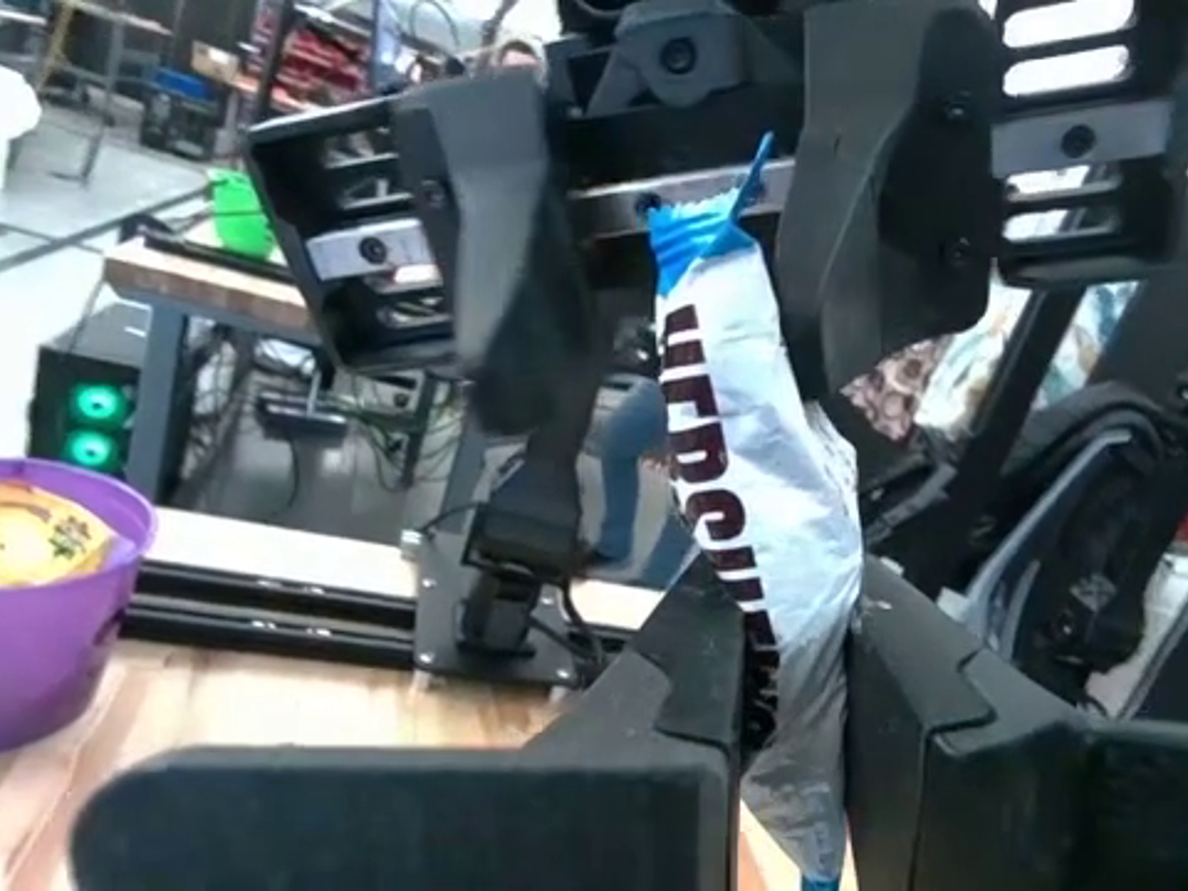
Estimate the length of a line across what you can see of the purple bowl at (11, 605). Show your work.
Actual size ≈ 16.8 cm
Opposite edges: (32, 461), (32, 741)
Size in pixels = 741 - 461 = 280 px
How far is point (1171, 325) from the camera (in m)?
2.03
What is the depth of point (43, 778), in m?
0.43
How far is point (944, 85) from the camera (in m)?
0.14
